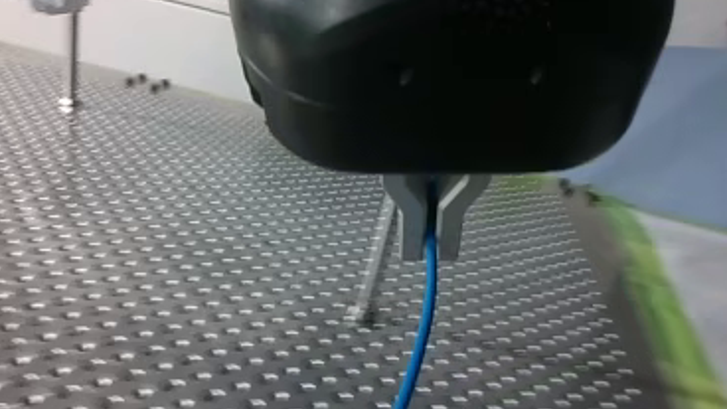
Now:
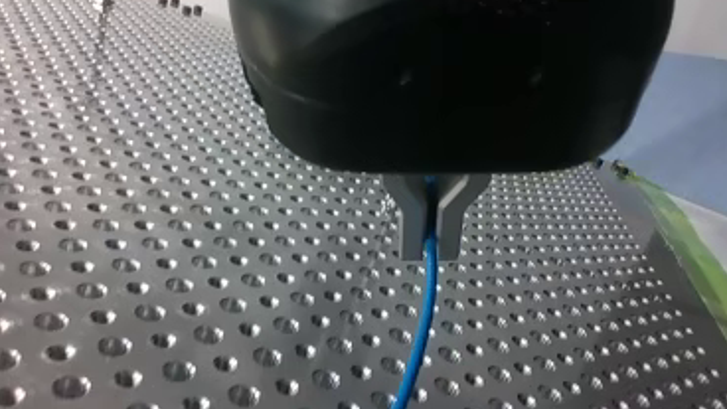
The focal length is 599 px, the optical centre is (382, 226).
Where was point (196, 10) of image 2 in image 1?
[163, 85]
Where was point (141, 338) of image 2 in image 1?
out of view
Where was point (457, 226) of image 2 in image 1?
on the gripper
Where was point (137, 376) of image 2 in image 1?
out of view
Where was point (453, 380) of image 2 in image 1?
out of view
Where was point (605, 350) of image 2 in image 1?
out of view
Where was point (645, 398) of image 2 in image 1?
out of view
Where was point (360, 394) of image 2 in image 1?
out of view
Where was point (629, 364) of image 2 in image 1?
out of view
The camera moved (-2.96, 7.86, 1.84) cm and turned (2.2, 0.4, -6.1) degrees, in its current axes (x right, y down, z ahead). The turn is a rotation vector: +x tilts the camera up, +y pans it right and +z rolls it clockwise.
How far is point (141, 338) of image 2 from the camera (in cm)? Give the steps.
Match in image 1: out of view, so can't triangulate
Depth ~ 18.1 cm
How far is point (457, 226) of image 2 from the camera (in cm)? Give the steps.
Match in image 1: it moves with the camera, so can't triangulate
Depth ~ 15.9 cm
